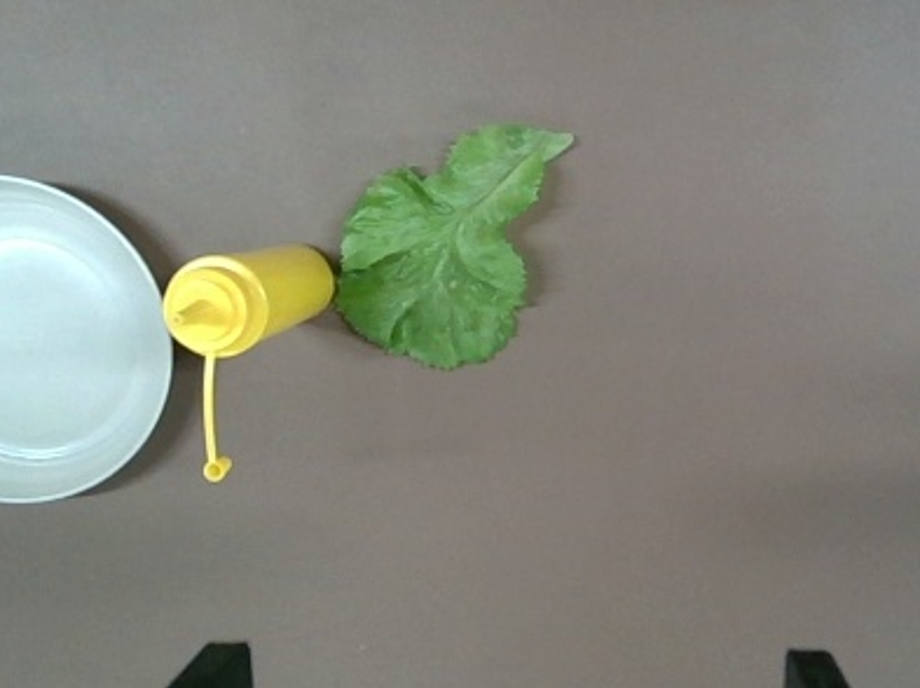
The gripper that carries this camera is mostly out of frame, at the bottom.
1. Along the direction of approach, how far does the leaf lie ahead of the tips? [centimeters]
38.5 centimetres
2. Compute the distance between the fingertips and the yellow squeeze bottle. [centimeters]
29.4 centimetres
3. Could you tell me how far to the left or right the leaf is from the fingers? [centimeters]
7.7 centimetres left
